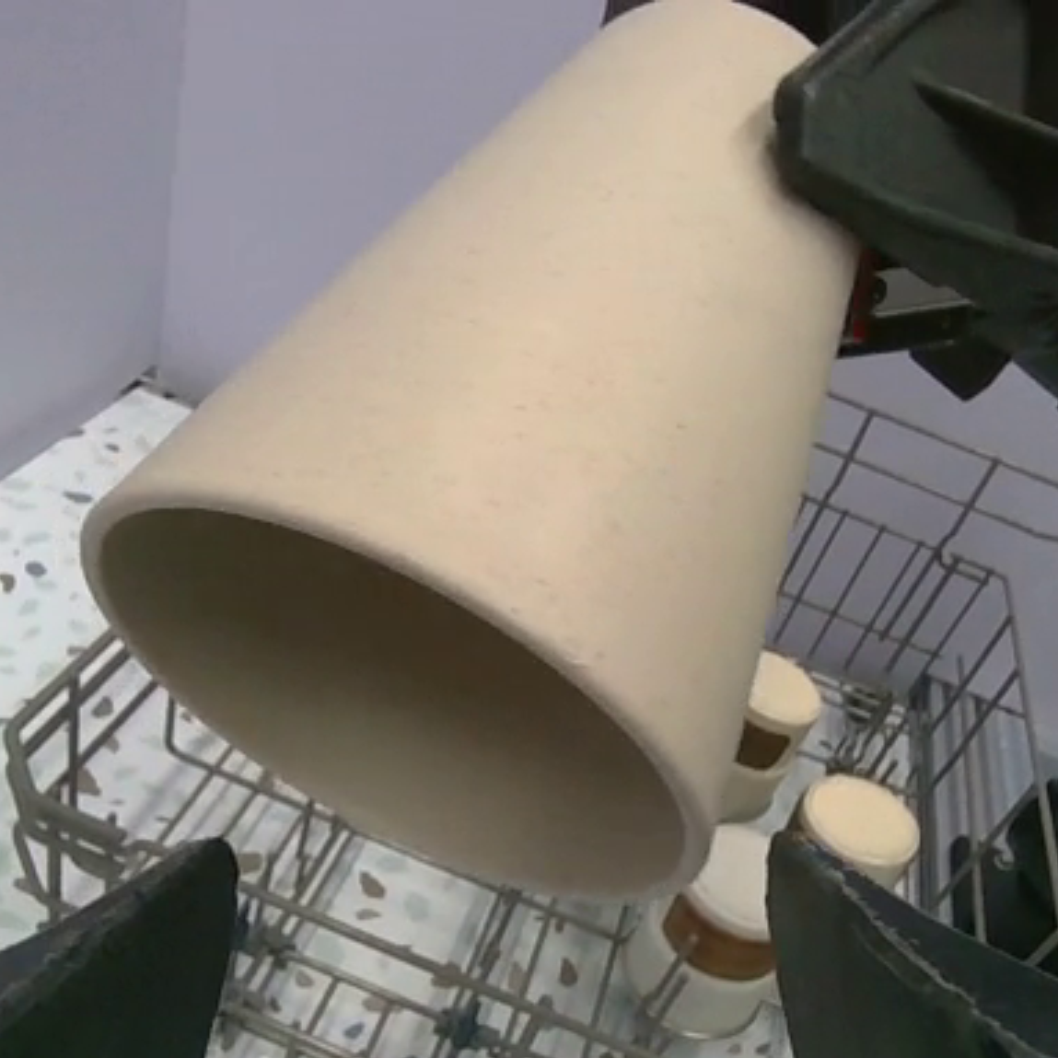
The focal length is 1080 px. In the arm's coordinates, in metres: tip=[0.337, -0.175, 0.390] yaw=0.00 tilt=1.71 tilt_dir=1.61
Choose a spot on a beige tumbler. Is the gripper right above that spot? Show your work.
Beige tumbler: at (448, 559)
Going straight down, the gripper lands at: (502, 849)
Error right in the picture ≈ -0.019 m
Error up in the picture ≈ -0.016 m (as if seen from straight overhead; perspective puts the point's pixel above the landing spot)
Picture right, in the arm's axes = (cos(yaw), sin(yaw)) = (cos(0.00), sin(0.00)) = (1.000, 0.000)
Picture up, in the arm's axes = (-sin(yaw), cos(yaw)) = (0.000, 1.000)
Move = error right × picture right + error up × picture up = -0.019 × (1.000, 0.000) + (-0.016) × (0.000, 1.000) = (-0.019, -0.016) m
Goal = tip + move = (0.337, -0.175) + (-0.019, -0.016) = (0.318, -0.191) m
Distance to move = √((-0.019)² + (-0.016)²) = 0.025 m
Lined up (within 0.02 m)? 0.025 ≥ 0.02, so no
